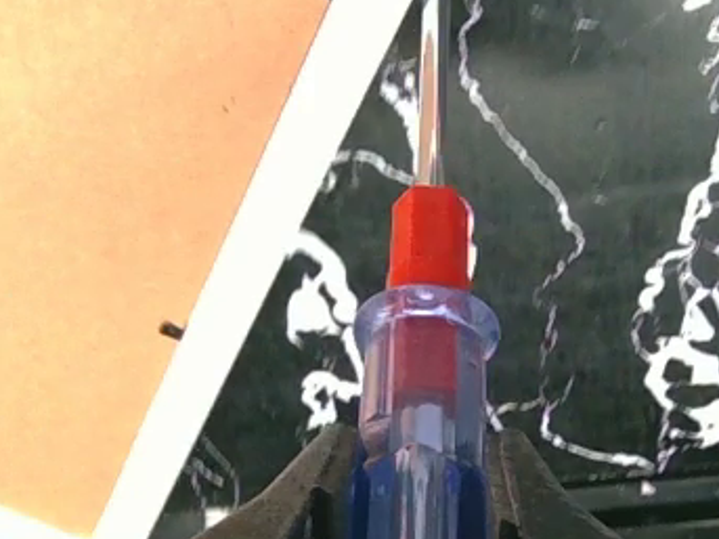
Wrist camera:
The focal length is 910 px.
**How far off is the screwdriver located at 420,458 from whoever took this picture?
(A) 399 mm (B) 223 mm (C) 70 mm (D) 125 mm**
D

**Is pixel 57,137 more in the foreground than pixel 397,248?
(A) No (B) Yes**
A

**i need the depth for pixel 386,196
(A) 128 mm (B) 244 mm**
B

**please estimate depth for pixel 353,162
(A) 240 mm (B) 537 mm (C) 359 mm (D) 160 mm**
A

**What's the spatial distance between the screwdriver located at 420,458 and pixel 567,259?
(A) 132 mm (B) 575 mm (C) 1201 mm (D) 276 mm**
A

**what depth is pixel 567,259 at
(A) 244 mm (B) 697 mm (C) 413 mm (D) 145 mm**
A

